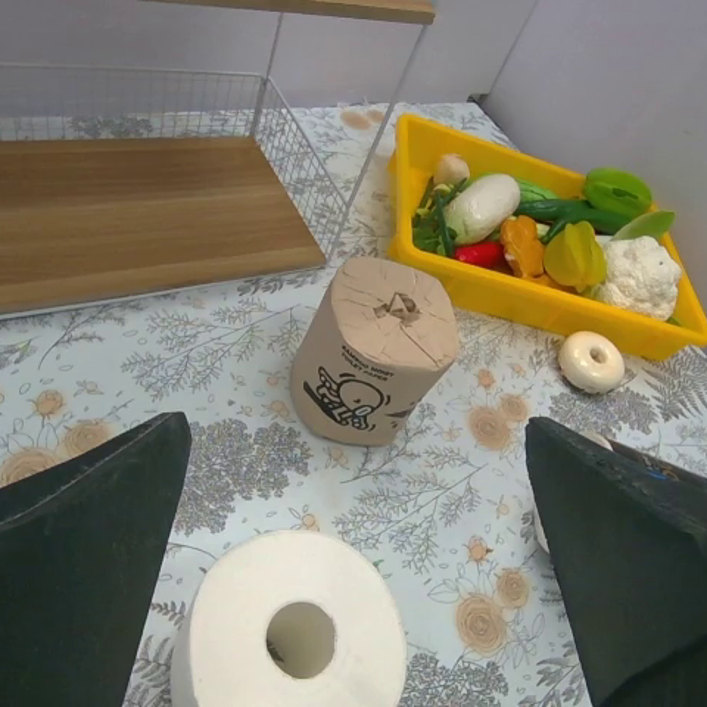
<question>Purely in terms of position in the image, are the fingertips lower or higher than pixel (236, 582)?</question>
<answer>In the image, the fingertips appear higher than pixel (236, 582).</answer>
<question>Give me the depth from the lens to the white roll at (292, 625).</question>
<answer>The depth is 289 mm.</answer>
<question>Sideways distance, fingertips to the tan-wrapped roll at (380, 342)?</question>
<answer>From here, 13 mm to the right.</answer>
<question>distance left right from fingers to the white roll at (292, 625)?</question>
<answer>For the white roll at (292, 625): 33 mm to the left.</answer>
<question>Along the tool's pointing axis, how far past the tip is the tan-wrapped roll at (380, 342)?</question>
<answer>Looks like 177 mm.</answer>
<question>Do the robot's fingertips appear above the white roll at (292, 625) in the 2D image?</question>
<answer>Yes.</answer>
